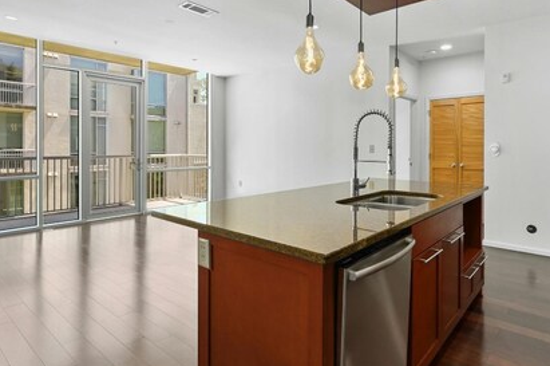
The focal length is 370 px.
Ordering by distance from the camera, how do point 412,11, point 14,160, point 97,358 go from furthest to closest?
point 14,160
point 412,11
point 97,358

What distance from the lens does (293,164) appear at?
695 cm

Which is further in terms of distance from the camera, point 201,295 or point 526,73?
point 526,73

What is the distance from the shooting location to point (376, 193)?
2708 mm

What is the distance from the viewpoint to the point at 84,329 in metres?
2.68

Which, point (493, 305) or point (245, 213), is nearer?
point (245, 213)

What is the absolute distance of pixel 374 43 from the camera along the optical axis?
524cm

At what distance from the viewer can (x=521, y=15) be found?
3.88 m

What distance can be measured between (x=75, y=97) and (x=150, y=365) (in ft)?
16.5

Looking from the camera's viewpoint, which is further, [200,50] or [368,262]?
[200,50]

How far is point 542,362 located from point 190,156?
6773 mm

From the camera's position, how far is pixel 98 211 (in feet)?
20.9

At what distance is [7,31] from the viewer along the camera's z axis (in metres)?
4.95

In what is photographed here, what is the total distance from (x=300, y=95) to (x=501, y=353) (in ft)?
17.2

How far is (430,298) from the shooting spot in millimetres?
2006

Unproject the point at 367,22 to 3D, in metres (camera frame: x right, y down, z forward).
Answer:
(1.12, -1.95, 4.26)

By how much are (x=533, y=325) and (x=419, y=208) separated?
4.81 ft

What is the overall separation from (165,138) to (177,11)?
3.49 meters

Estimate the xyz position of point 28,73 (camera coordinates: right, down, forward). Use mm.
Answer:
(-3524, -1604, 5427)

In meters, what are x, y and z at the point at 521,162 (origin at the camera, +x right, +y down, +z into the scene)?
(2.89, -0.24, 4.17)

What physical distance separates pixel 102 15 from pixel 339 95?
12.0 feet

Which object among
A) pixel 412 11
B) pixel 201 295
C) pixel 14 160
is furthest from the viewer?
pixel 14 160

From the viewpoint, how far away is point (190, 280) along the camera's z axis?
3559 mm
